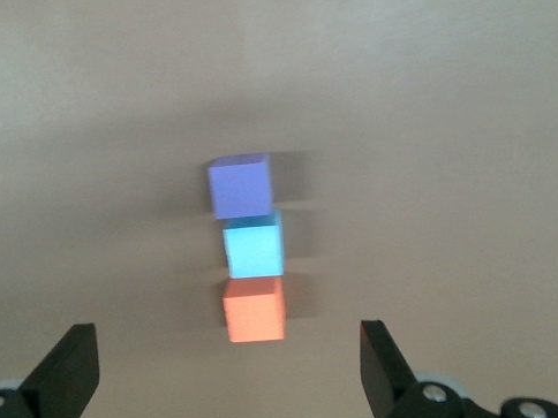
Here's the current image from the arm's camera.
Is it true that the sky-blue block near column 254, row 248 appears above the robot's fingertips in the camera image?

yes

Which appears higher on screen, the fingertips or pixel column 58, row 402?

the fingertips

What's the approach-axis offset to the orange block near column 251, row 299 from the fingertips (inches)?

13.6

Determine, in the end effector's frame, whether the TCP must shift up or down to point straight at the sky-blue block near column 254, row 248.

down

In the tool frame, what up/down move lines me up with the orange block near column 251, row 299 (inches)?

down 5.4

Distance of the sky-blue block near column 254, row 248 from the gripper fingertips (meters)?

0.348

